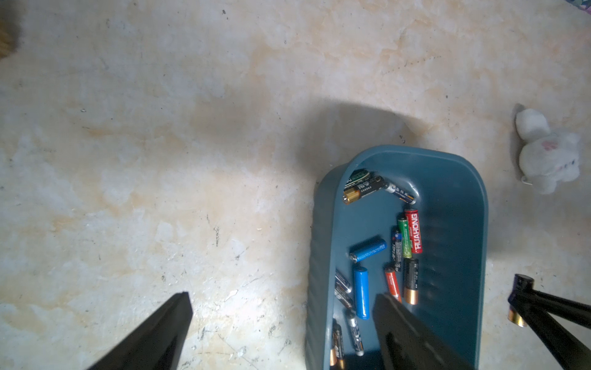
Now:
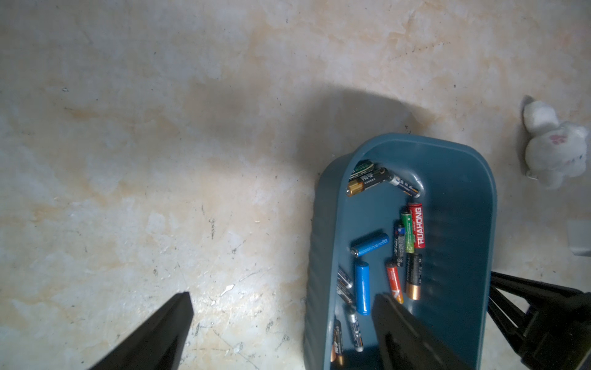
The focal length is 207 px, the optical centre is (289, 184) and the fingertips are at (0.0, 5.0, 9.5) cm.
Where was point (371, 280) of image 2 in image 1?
[370, 285]
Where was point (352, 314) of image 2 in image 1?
[352, 319]
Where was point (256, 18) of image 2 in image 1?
[256, 41]
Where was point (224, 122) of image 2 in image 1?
[227, 136]
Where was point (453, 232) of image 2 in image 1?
[448, 238]
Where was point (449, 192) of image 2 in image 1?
[443, 199]
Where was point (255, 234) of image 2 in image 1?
[257, 241]
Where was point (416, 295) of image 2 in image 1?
[414, 299]
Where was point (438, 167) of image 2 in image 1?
[431, 175]
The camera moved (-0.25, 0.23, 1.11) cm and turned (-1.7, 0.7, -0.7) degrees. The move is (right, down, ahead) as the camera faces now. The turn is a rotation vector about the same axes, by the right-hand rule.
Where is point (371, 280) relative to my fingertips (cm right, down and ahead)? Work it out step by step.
Match in image 1: (370, 285)
Lens distortion: small
With the camera's turn undone = (370, 285) rotated by (1.7, -0.7, 0.7) degrees = (365, 278)
Disparity in x = 365 - 371 = -6 px, too small to triangulate
Depth ≈ 22.6 cm
Right of the camera ≈ 9.0 cm
Down from the camera ≈ 9.8 cm
Offset = (right, down, depth) - fingertips = (9.0, 9.8, 22.6) - (0.0, 5.0, 9.5) = (9.0, 4.8, 13.1) cm
Would closing now pinch that exact spot? no
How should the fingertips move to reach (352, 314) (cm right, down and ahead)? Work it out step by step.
Match in image 1: (352, 319)
Lens distortion: small
With the camera's turn undone = (352, 319) rotated by (1.7, -0.7, 0.7) degrees = (347, 311)
Disparity in x = 347 - 352 = -5 px, too small to triangulate
Depth ≈ 21.7 cm
Right of the camera ≈ 6.6 cm
Down from the camera ≈ 12.8 cm
Offset = (right, down, depth) - fingertips = (6.6, 12.8, 21.7) - (0.0, 5.0, 9.5) = (6.6, 7.8, 12.2) cm
Would closing now pinch that exact spot? no
